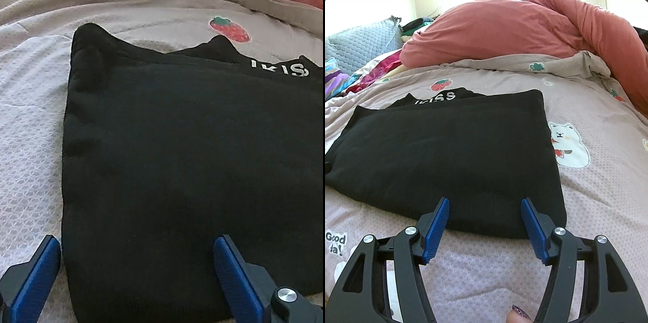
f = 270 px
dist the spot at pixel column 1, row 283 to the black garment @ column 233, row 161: 13 centimetres
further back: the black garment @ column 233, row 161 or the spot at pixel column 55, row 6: The spot at pixel column 55, row 6
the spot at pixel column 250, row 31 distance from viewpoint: 36 centimetres
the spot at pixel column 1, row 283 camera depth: 7 centimetres
